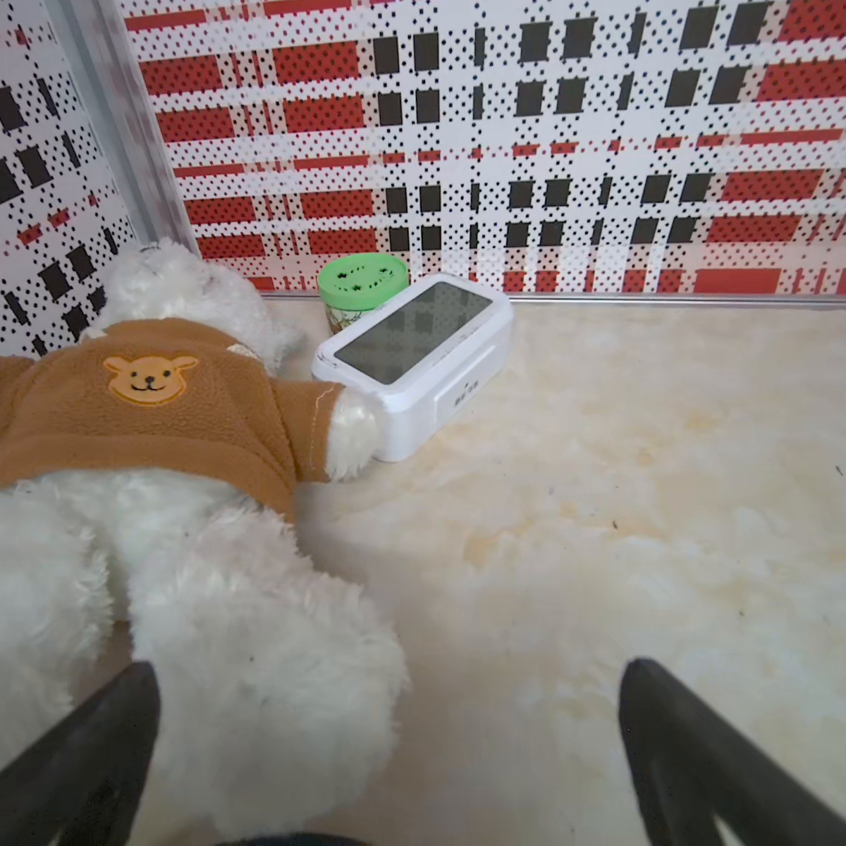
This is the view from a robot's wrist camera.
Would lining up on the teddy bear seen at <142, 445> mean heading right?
No.
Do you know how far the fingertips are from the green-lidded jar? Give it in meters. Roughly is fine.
0.32
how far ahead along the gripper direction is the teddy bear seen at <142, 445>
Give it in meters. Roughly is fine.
0.11
